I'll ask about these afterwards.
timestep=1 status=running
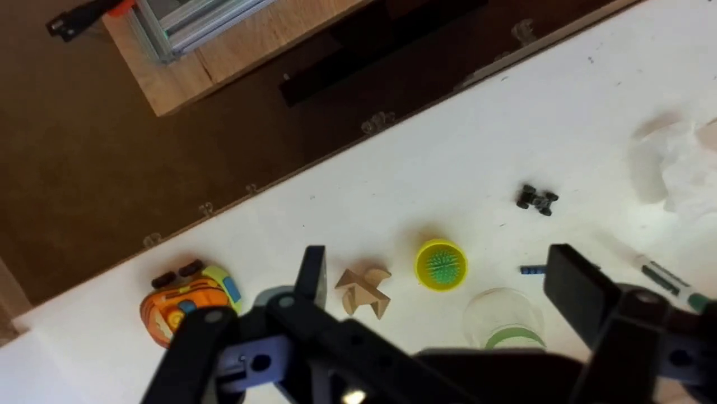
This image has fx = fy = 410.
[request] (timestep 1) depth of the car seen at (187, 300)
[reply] 46.7 centimeters
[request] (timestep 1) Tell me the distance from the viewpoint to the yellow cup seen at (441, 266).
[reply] 44.9 centimeters
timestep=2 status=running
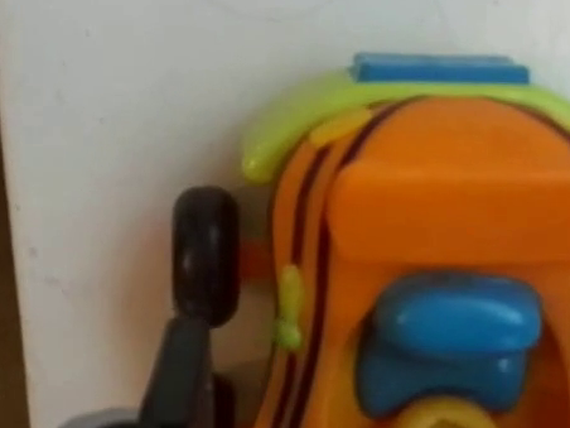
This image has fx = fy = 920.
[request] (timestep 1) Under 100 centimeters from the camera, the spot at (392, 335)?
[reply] Yes
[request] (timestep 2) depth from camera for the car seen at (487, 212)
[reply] 13.8 centimeters
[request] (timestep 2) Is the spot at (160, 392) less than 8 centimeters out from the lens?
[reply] No
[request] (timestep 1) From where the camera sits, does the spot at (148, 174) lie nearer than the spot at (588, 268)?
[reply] No
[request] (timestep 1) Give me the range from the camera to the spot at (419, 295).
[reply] 49.4 centimeters
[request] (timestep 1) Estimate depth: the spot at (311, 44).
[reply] 112.0 centimeters
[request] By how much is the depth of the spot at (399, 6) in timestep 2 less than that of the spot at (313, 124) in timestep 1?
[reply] 103.6 centimeters
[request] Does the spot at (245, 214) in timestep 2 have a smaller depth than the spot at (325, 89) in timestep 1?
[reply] Yes
